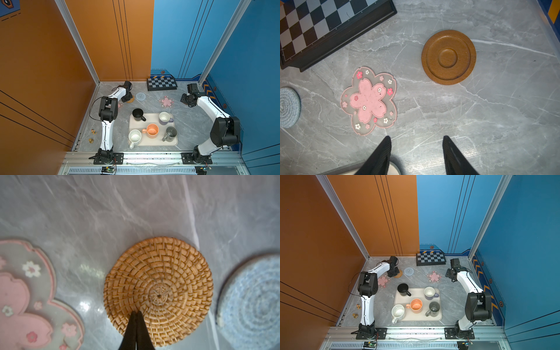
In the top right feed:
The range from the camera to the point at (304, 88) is 10.9 in.
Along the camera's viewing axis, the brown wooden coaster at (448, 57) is 8.3 in out.
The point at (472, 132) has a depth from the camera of 7.8 in.
